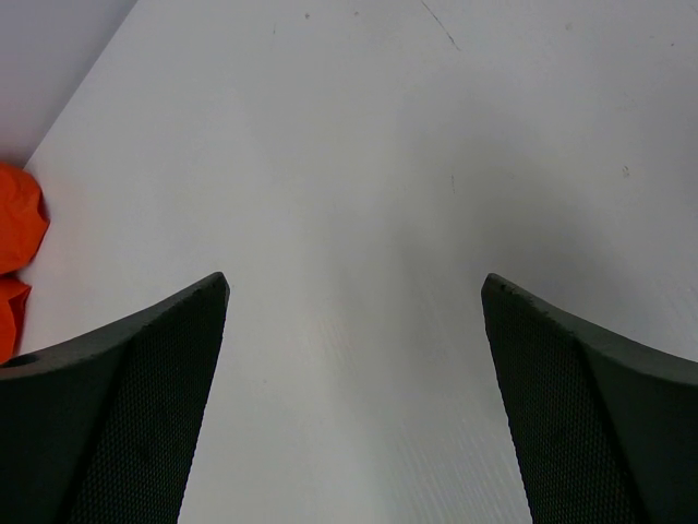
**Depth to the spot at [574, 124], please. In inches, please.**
around 9 in

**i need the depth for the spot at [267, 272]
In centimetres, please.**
around 34 cm

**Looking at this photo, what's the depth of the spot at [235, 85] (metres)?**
around 0.42 m

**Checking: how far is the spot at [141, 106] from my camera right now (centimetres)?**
around 52 cm

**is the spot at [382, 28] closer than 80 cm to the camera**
yes

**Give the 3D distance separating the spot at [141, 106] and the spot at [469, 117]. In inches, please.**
around 17 in

